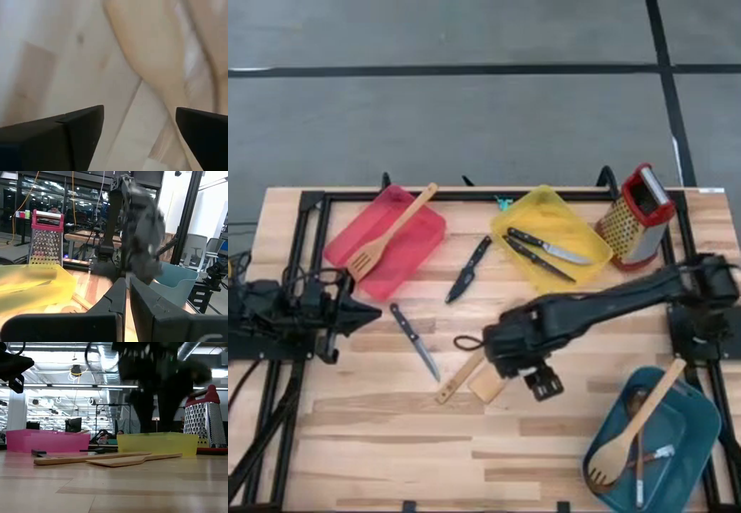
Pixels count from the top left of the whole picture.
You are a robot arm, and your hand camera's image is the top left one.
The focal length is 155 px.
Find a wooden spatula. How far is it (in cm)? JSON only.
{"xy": [151, 56], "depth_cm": 16.4}
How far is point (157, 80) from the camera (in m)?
0.17
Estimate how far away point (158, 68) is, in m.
0.17
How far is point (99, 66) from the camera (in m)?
0.17
